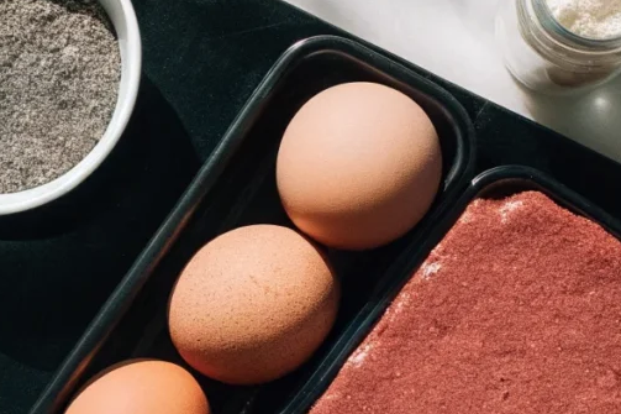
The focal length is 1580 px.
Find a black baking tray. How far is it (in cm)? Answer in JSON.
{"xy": [148, 329], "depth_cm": 53.0}
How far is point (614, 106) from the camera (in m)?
0.556
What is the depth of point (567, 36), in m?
0.508
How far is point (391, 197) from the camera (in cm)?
48.3
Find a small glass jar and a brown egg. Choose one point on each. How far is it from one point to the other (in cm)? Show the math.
Small glass jar: pixel (554, 41), depth ≈ 51.5 cm
Brown egg: pixel (358, 166), depth ≈ 48.2 cm
Offset across the image ≈ 8.0 cm
Depth offset = 51.5 − 48.2 = 3.3 cm
Distance = √(offset across the image² + depth offset²) = √(8.0² + 3.3²) = 8.7 cm
